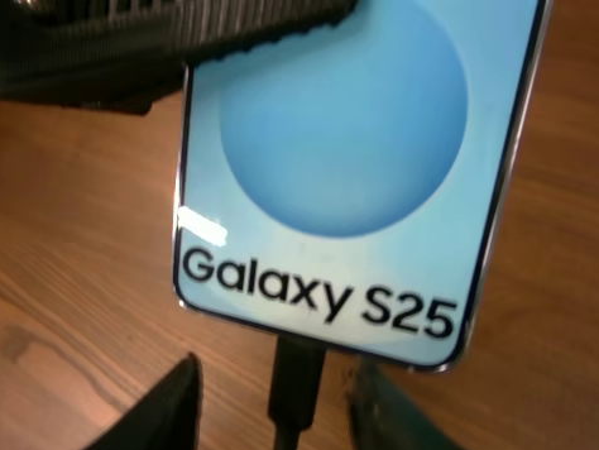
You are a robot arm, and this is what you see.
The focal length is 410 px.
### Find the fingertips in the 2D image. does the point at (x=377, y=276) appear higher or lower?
higher

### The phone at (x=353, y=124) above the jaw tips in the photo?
yes

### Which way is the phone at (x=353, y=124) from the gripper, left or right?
right

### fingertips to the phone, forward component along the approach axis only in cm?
~1.4 cm

